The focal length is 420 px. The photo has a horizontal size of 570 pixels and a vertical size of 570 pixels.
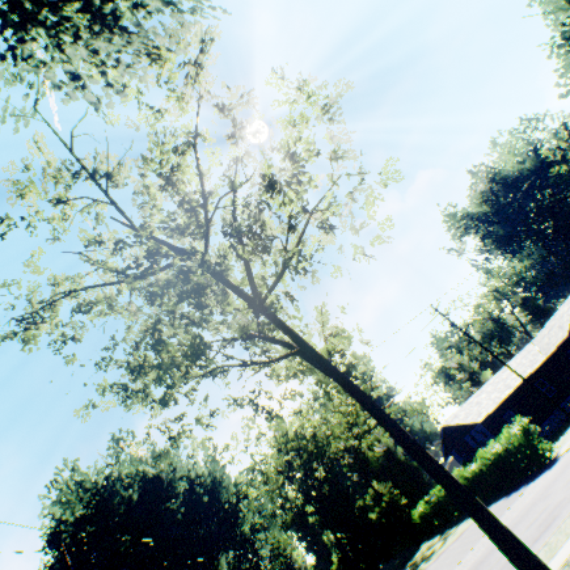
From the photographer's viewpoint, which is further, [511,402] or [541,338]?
[541,338]

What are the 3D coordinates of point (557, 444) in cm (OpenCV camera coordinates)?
(1973, 1159, 3384)

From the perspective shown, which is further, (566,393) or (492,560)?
(566,393)

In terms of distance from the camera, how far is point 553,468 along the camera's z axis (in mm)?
27192

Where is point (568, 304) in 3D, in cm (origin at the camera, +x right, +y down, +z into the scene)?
(2697, 166, 4367)

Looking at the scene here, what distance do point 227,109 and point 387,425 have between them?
12262 mm

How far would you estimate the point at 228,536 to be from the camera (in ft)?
203

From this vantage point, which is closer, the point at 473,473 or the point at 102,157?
the point at 102,157

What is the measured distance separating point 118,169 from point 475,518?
50.5ft

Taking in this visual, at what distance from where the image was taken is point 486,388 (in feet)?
154

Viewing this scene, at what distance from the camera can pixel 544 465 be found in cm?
3092

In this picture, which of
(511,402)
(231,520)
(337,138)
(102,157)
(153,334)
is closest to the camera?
(102,157)

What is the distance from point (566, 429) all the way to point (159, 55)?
4011cm

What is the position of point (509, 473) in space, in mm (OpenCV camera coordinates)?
(16744, 14221, 34833)

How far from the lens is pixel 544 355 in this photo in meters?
44.3

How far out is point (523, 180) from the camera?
79.3 metres

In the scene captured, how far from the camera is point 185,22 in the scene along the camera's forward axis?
55.2 feet

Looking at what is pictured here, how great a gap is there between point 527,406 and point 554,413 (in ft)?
7.47

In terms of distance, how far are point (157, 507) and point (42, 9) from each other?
177 feet

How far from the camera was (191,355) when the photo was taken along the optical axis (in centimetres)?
1843

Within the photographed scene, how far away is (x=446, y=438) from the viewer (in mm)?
48158

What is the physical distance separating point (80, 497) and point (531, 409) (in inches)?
1869

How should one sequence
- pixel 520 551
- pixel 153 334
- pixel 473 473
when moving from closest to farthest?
pixel 520 551 → pixel 153 334 → pixel 473 473
